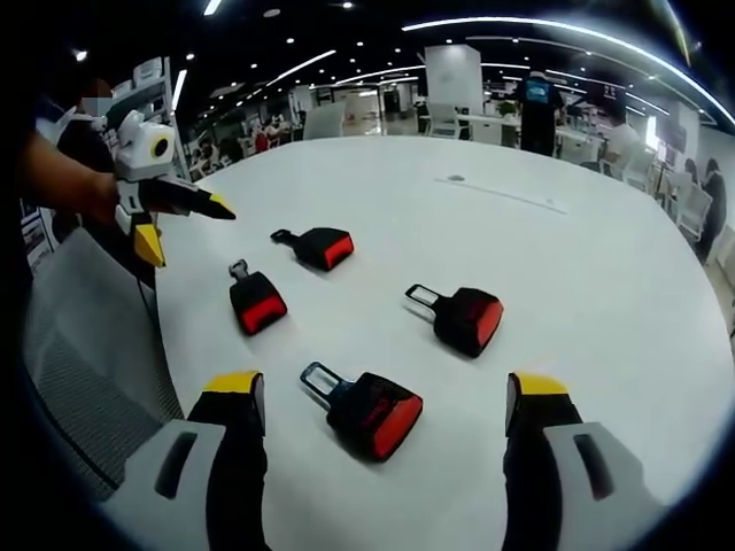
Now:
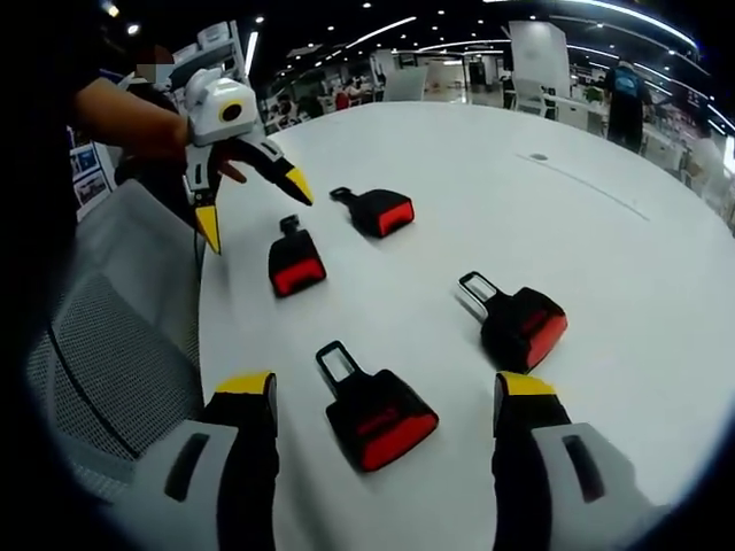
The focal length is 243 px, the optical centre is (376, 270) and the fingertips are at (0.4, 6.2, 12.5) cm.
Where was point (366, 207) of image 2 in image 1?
[309, 245]
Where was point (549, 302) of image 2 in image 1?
[484, 294]
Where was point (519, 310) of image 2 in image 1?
[461, 305]
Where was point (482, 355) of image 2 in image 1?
[438, 346]
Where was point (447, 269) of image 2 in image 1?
[392, 287]
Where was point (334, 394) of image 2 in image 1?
[326, 406]
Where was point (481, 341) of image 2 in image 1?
[435, 336]
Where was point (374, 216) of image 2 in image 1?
[319, 252]
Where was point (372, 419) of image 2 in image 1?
[370, 412]
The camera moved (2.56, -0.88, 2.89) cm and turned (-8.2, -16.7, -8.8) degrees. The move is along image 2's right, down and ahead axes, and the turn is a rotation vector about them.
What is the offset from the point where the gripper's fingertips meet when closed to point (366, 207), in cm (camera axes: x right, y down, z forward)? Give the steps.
Match in image 1: (309, 245)
Lens distortion: small
With the camera's turn undone = (309, 245) rotated by (8.2, 16.7, 8.8) degrees = (388, 206)
Shift in x = 388 - 366 = 22 px
Pixels from centre = 388 - 376 = 12 px
Depth = (focal length * move right - pixels from centre * move ahead) / shift = (243 * 2.56 - 12 * 2.89) / 22 = (622.08 - 34.68) / 22 = 587.4 / 22 = 26.7 cm
Right of the camera ~ -1.1 cm
Down from the camera ~ -7.1 cm
From the fingertips = (right, down, depth) - fingertips = (-1.1, -7.1, 26.7) - (0.4, 6.2, 12.5) = (-1.5, -13.3, 14.2) cm
Would the fingertips close on that exact spot? no
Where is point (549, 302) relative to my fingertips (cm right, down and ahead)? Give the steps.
Match in image 1: (484, 294)
Lens distortion: too large to triangulate
Depth ~ 13.3 cm
Right of the camera ~ 11.7 cm
Down from the camera ~ 2.2 cm
From the fingertips = (right, down, depth) - fingertips = (11.7, 2.2, 13.3) - (0.4, 6.2, 12.5) = (11.3, -4.0, 0.8) cm
Would the fingertips close on that exact spot? no
